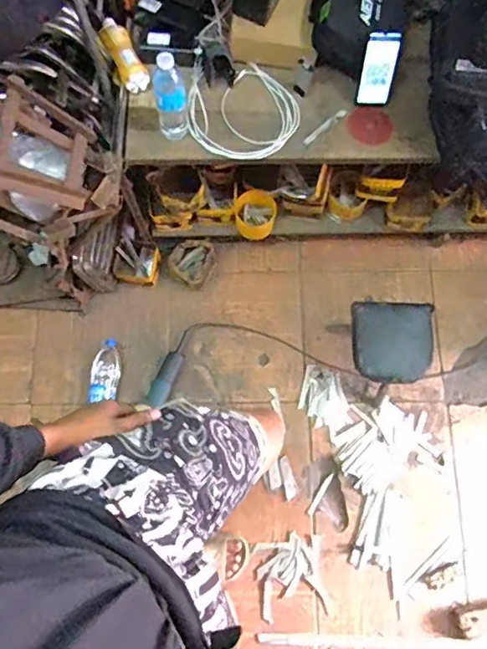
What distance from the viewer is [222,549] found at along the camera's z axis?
1.33m

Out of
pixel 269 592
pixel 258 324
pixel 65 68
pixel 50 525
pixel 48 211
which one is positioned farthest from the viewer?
pixel 258 324

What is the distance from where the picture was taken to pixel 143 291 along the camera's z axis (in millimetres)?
1539

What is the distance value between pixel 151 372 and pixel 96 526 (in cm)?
102.3

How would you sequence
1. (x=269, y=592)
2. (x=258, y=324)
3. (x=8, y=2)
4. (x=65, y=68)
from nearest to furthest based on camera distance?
1. (x=8, y=2)
2. (x=65, y=68)
3. (x=269, y=592)
4. (x=258, y=324)

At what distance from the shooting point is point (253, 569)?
53.82 inches

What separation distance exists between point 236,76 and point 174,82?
24.6cm

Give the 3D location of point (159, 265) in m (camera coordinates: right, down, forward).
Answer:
(-0.254, -0.178, 1.548)

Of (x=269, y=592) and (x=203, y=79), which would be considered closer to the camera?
(x=203, y=79)

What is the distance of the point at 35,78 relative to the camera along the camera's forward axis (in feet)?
3.95

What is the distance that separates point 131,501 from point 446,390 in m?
1.19

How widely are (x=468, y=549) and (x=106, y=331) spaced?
117.6 cm

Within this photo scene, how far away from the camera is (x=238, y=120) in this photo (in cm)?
122.3

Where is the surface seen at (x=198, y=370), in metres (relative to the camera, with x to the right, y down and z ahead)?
(-0.132, 0.134, 1.505)

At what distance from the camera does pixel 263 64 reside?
3.902 ft

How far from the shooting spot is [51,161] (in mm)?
1088

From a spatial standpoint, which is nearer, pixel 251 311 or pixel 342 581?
pixel 342 581

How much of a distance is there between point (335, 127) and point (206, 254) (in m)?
0.54

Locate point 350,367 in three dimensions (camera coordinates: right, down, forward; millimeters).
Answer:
(313, 127, 1502)

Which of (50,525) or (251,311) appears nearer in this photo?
(50,525)

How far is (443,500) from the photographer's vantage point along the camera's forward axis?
141.9 cm

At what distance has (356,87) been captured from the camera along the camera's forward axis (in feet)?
3.90

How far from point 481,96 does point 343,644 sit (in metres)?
1.32
